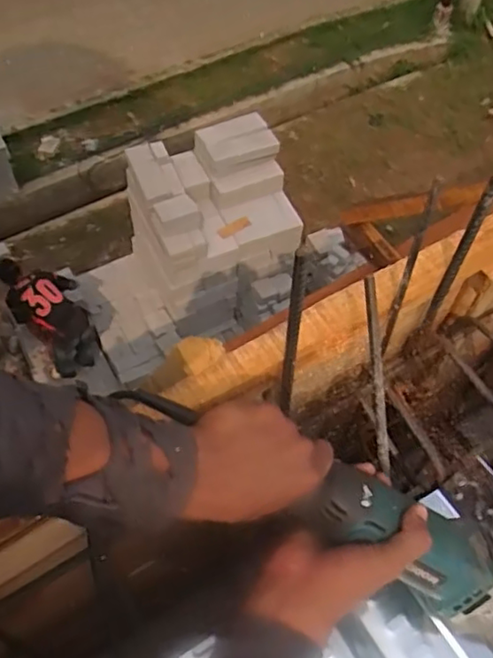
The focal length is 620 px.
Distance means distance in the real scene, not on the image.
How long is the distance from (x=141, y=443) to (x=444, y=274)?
16.28 inches

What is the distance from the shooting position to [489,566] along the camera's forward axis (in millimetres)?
513

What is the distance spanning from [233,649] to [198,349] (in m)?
0.26

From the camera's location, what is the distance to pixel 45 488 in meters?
0.34

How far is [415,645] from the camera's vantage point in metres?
0.55

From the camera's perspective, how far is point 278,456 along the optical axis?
17.43 inches

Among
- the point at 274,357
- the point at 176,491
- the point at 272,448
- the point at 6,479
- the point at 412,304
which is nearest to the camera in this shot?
the point at 6,479

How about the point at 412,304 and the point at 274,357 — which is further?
the point at 412,304

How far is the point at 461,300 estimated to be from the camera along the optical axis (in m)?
0.78

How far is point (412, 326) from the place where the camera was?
29.30 inches

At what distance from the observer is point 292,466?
1.467ft

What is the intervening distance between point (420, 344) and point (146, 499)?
479 millimetres

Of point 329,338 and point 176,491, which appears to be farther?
point 329,338

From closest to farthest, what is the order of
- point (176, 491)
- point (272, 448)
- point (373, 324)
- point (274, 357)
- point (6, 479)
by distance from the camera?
point (6, 479) < point (176, 491) < point (272, 448) < point (373, 324) < point (274, 357)

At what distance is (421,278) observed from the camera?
65.4cm

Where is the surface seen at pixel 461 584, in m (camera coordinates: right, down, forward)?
(0.170, 0.202, 0.508)

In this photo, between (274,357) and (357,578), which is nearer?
(357,578)

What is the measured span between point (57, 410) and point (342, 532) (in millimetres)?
252

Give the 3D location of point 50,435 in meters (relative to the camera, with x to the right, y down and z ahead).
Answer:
(-0.109, 0.059, 0.341)

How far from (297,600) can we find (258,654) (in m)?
0.05

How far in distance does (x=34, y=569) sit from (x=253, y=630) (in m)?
0.30

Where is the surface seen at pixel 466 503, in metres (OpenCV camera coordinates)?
(0.209, 0.165, 0.604)

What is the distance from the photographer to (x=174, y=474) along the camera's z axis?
1.281 feet
